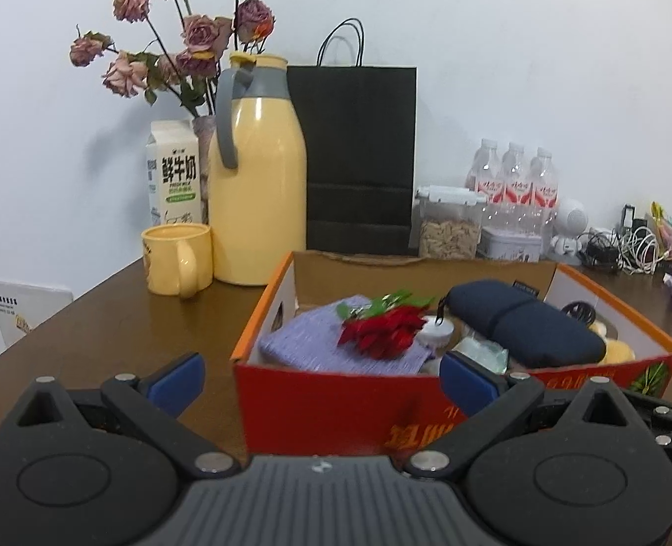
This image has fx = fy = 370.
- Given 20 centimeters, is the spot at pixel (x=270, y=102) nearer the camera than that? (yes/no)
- No
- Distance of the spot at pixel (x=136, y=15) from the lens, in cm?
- Looks like 43 centimeters.
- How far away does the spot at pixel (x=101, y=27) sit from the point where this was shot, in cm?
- Approximately 58 centimeters.
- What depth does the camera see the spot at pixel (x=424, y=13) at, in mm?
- Roughly 574 millimeters.
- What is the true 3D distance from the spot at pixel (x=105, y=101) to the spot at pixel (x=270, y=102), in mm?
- Around 503 millimeters, point to point.
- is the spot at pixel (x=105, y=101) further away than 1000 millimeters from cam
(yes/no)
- No
